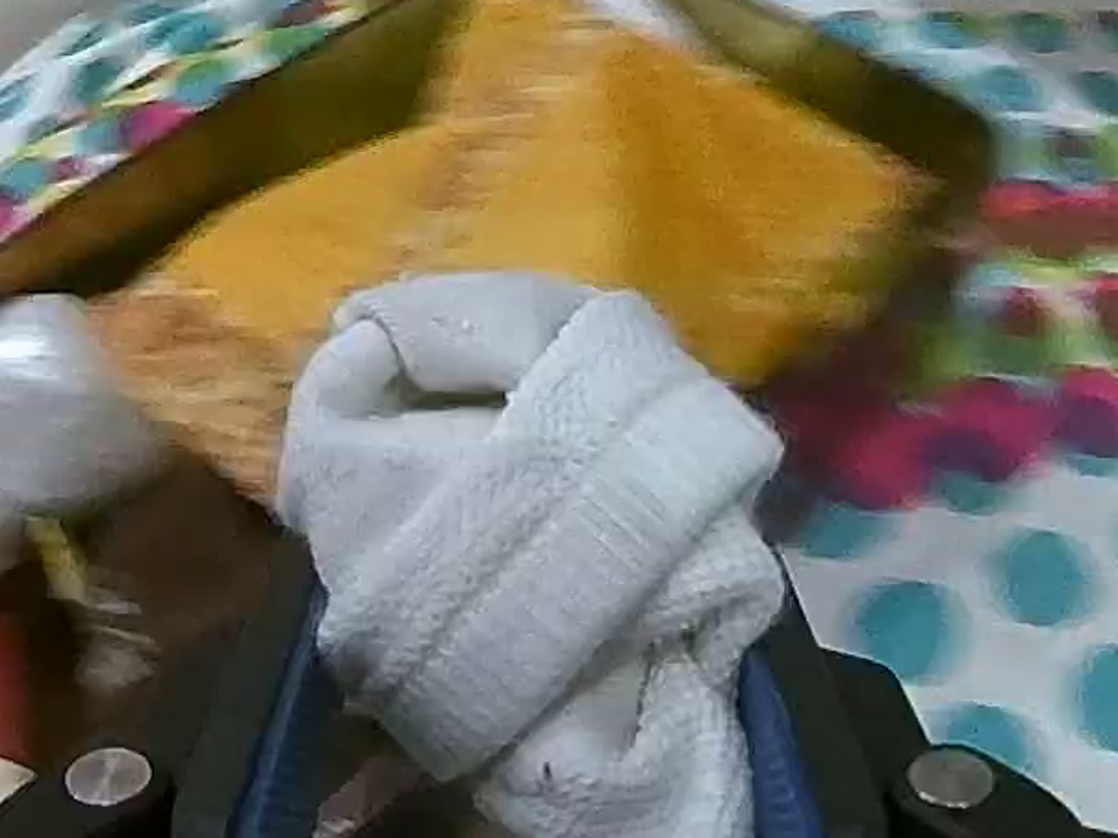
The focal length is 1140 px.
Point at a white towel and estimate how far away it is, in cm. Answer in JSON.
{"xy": [516, 488], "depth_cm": 9.7}
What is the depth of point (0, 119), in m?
0.384
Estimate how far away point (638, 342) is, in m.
0.106
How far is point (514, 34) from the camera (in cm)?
21.5
